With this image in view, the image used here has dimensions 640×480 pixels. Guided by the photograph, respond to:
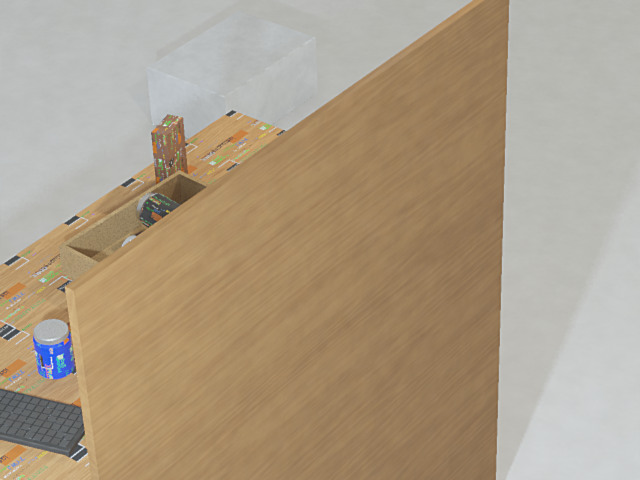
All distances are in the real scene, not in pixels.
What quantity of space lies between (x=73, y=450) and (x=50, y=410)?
0.385 ft

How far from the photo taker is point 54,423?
3751mm

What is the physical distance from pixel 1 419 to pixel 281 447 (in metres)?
0.570

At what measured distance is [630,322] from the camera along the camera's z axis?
5448 millimetres

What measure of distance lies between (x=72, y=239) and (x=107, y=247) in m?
0.118

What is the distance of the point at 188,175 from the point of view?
4.360 metres

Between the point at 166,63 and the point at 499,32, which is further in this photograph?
the point at 166,63

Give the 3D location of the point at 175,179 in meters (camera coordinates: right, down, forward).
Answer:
(-0.332, -0.139, 4.364)

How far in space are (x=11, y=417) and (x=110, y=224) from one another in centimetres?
62.7

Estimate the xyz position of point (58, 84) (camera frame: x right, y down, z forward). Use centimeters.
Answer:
(-91.7, -54.5, 665.7)

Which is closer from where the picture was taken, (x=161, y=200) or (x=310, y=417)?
(x=310, y=417)

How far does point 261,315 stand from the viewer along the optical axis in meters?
3.651

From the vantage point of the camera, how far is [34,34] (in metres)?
6.959

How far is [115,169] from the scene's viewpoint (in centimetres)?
619.7

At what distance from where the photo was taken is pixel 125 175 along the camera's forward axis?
242.75 inches

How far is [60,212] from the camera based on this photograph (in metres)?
6.003

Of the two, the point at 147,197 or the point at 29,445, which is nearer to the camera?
the point at 29,445

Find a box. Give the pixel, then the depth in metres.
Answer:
(169, 147), 4.347 metres
